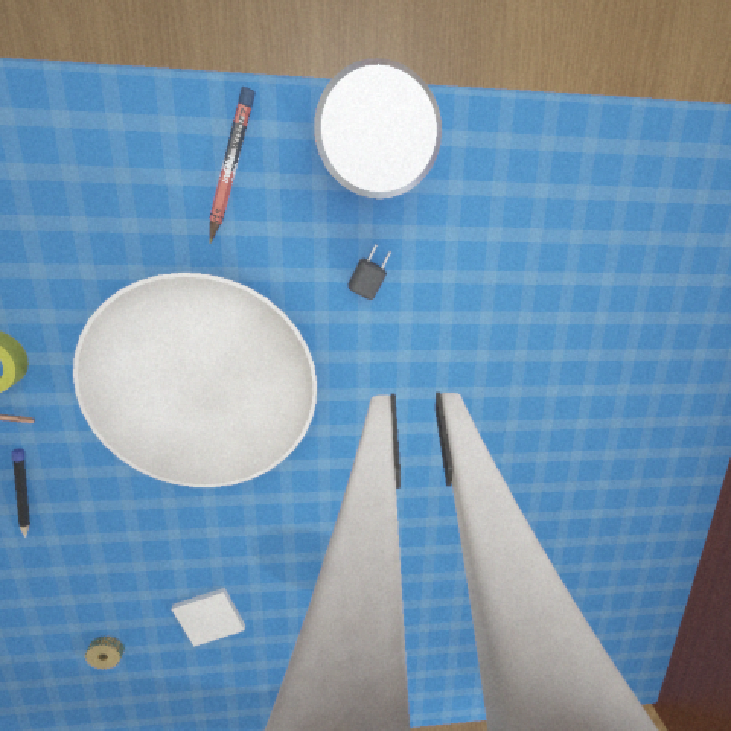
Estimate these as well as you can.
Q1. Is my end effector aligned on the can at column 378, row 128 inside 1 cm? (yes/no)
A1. No

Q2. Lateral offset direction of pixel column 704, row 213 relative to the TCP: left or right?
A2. Should be right.

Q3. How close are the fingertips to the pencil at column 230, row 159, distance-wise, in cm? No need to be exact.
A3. approx 31 cm

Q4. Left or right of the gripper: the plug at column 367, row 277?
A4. Left!

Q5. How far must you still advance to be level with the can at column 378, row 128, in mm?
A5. 200 mm forward.

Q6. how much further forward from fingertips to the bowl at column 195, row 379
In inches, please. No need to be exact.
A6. The bowl at column 195, row 379: 9 in.

